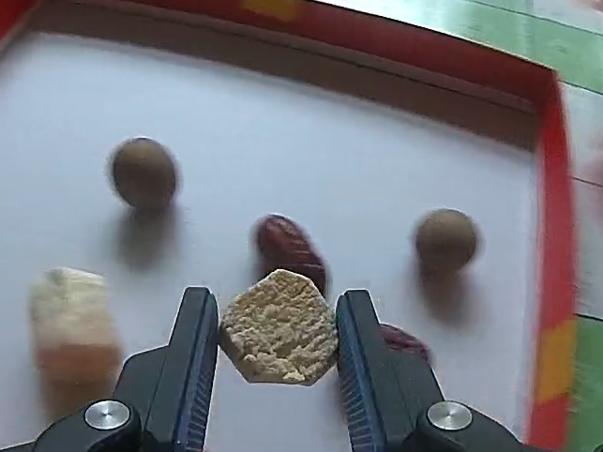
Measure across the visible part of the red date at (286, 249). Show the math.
Physical size ~ 2.5 cm
Edge pixels: (252, 236), (324, 263)
Size in pixels = sqrt((324 - 252)**2 + (263 - 236)**2) = 77 px
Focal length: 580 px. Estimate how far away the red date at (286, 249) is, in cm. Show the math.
Distance from the camera = focal length * physical size / size in pixels = 580 * 2.5 / 77 = 18.8 cm
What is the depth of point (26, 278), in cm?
18.8
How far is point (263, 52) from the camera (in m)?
0.27
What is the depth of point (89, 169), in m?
0.22
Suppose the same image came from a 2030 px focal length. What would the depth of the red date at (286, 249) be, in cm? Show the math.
Distance from the camera = focal length * physical size / size in pixels = 2030 * 2.5 / 77 = 65.9 cm
